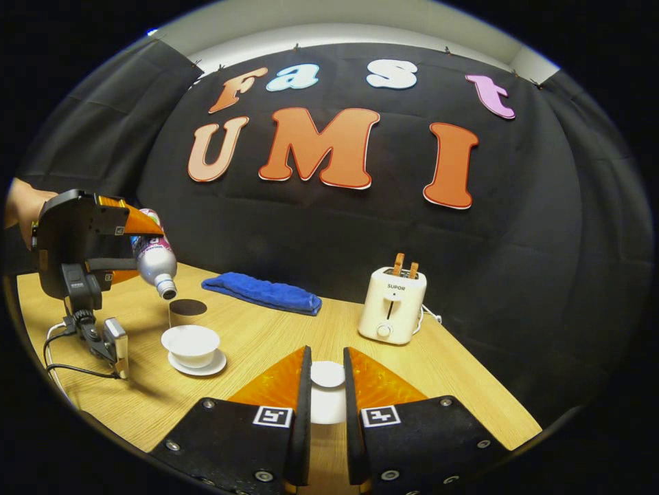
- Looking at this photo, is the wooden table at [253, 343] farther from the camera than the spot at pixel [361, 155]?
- no
